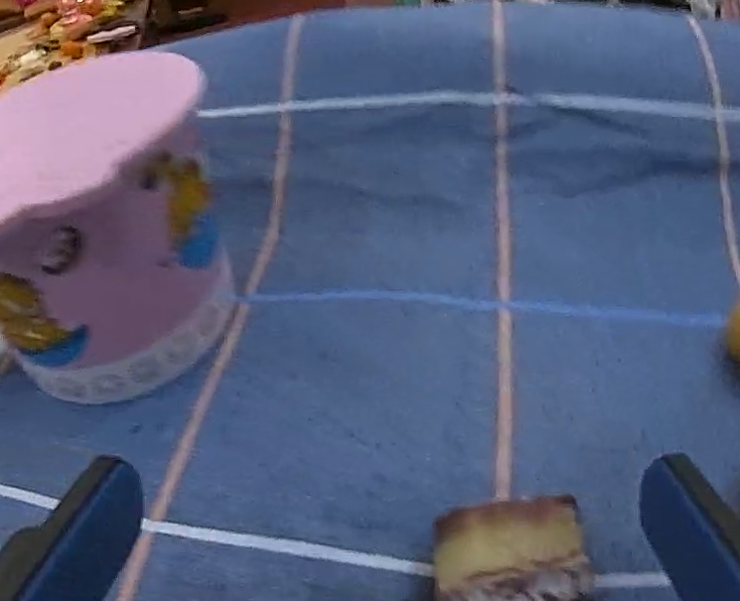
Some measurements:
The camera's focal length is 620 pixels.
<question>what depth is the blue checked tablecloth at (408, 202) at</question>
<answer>233 millimetres</answer>
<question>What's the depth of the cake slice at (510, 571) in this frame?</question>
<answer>108 millimetres</answer>
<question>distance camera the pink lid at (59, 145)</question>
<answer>148 millimetres</answer>
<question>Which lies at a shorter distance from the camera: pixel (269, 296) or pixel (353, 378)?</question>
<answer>Pixel (353, 378)</answer>
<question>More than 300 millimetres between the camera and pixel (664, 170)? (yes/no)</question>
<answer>No</answer>
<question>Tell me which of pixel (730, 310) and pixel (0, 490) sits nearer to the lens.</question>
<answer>Pixel (0, 490)</answer>
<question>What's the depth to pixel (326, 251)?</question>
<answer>227 millimetres</answer>
